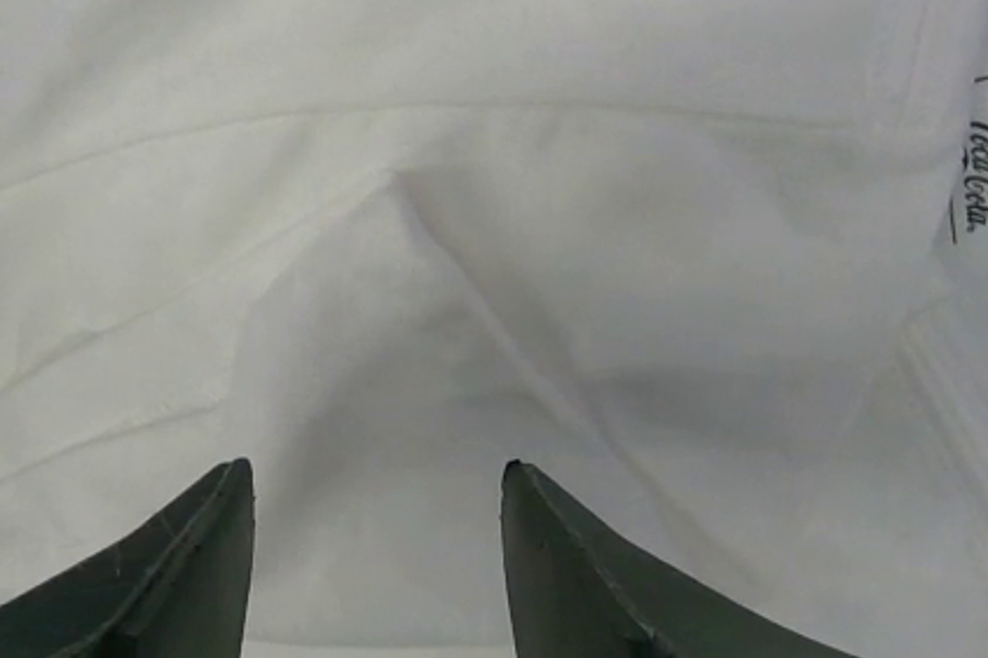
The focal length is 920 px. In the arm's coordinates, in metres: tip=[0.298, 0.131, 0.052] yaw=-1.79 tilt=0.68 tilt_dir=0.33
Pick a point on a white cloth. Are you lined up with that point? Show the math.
White cloth: pixel (382, 151)
Where the gripper would land if it went straight down: (457, 405)
Offset right in the image ≈ -0.015 m
Offset up in the image ≈ 0.049 m
Image right, in the arm's axes = (cos(yaw), sin(yaw)) = (cos(-1.79), sin(-1.79)) = (-0.217, -0.976)
Image up, in the arm's axes = (-sin(yaw), cos(yaw)) = (0.976, -0.217)
Move = offset right × image right + offset up × image up = -0.015 × (-0.217, -0.976) + 0.049 × (0.976, -0.217) = (0.051, 0.004) m
Target = tip + move = (0.298, 0.131) + (0.051, 0.004) = (0.349, 0.135) m
Length of the move = √(0.051² + 0.004²) = 0.051 m
Lined up (within 0.02 m)? 0.051 ≥ 0.02, so no
